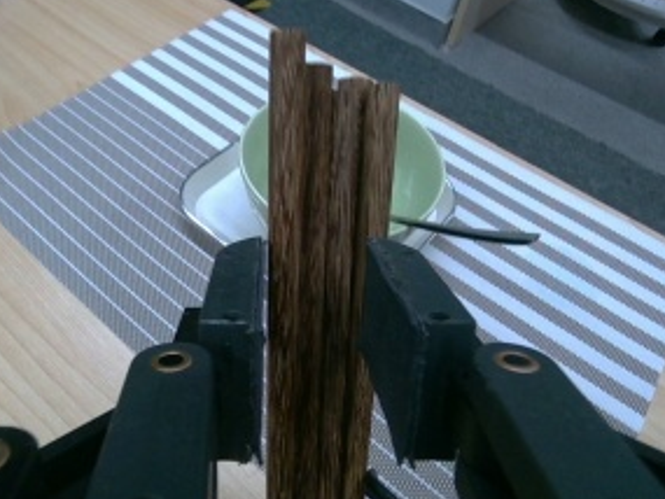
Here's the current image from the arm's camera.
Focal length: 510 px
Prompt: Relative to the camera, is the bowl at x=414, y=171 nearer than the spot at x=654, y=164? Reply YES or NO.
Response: YES.

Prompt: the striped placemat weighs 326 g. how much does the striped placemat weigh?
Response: the striped placemat weighs 326 g.

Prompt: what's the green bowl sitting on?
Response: the green bowl is sitting on a white tray.

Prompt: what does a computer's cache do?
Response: it keeps frequently used data close at hand so it can be reached faster.

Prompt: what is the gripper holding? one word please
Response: sticks

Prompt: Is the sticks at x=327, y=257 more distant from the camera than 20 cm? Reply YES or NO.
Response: NO.

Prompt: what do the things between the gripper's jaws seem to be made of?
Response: they look like they're made of dark brown wood.

